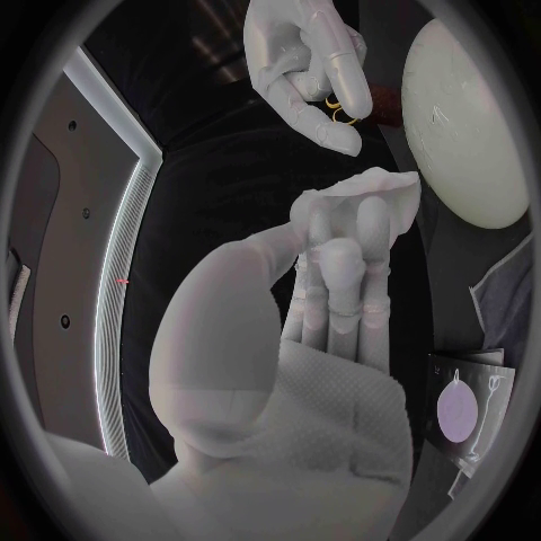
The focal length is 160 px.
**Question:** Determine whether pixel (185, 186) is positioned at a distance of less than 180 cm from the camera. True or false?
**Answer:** true

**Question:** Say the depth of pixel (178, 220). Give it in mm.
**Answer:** ~878 mm

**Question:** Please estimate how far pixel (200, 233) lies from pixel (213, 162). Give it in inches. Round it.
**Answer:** ~17 in

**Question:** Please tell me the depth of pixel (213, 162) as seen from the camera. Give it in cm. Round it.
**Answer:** ~89 cm

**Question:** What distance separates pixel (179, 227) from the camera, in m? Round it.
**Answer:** ~0.86 m

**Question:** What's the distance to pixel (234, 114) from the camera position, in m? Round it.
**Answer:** ~0.94 m

